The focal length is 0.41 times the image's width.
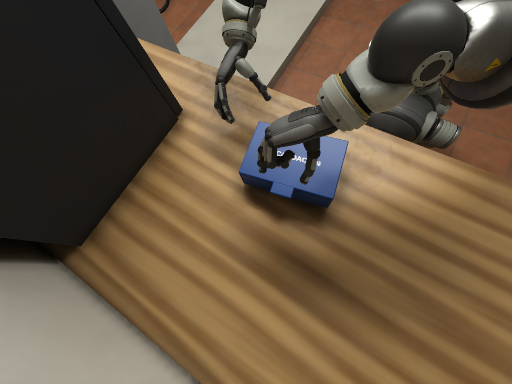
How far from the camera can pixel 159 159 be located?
0.529 metres

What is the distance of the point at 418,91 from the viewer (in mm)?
877

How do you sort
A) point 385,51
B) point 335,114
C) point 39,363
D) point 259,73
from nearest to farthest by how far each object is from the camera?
1. point 385,51
2. point 335,114
3. point 39,363
4. point 259,73

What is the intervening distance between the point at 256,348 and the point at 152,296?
216mm

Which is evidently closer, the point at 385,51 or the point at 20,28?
the point at 385,51

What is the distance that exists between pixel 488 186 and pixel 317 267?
0.355m

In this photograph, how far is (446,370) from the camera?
0.341 m

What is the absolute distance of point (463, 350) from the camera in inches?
13.62

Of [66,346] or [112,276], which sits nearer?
[66,346]

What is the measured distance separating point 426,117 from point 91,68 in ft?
3.527

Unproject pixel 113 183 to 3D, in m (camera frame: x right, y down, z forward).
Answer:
(-0.305, -0.018, 0.479)

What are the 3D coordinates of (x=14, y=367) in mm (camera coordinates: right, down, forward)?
(-258, 188, 239)

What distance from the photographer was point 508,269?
0.372m

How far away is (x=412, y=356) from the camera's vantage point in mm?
351

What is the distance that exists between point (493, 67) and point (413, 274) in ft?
1.057

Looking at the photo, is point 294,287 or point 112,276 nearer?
point 294,287

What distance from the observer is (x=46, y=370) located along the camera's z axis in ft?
0.838

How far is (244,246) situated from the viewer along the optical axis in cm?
43.9

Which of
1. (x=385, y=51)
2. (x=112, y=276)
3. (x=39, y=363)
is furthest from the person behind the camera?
(x=112, y=276)

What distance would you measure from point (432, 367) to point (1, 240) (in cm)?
78.9

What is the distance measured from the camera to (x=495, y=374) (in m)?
0.332

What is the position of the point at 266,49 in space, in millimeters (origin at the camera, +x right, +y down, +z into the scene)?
(80, -1087, 1707)

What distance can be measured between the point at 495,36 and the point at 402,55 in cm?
7.1
